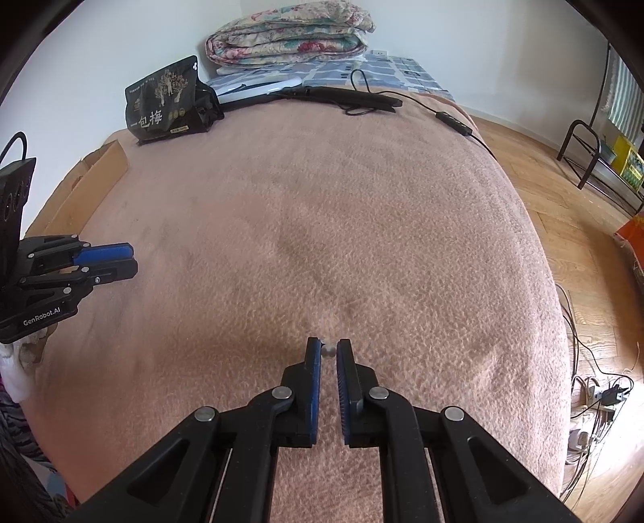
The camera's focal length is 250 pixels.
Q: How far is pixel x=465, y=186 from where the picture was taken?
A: approx. 215 millimeters
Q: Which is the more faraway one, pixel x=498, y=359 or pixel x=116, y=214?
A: pixel x=116, y=214
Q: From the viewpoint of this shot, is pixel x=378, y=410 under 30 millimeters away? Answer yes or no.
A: no
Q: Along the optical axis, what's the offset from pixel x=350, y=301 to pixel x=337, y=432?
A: approx. -42 millimeters
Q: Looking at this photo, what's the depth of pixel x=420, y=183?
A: approx. 216 millimeters
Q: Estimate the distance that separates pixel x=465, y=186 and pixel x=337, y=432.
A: approx. 250 millimeters
